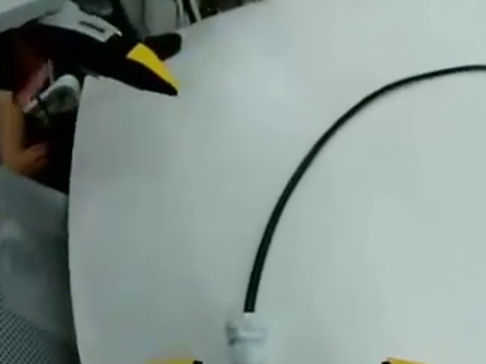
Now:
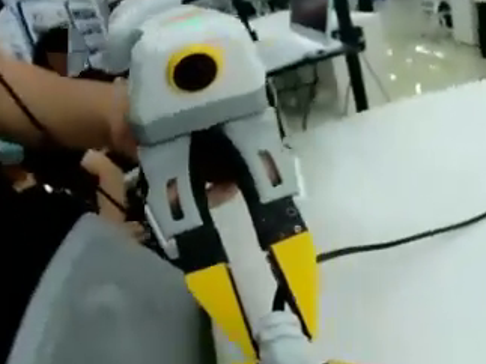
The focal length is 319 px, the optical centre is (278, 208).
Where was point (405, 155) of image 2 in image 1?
[315, 36]
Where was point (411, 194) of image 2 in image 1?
[317, 74]
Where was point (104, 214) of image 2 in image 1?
[2, 150]
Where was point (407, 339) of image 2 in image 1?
[302, 254]
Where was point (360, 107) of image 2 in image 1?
[274, 1]
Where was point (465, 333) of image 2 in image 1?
[388, 246]
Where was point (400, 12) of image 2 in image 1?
out of view
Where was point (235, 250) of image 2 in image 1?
[104, 156]
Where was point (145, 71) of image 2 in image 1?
moved
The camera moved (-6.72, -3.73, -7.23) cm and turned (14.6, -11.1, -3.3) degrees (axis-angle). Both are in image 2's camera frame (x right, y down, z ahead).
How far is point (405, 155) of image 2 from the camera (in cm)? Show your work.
Same point in image 1: (315, 36)
Lens distortion: too large to triangulate
Depth ≈ 47.1 cm
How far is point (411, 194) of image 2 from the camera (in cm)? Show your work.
Same point in image 1: (317, 74)
Lens distortion: too large to triangulate
Depth ≈ 40.3 cm
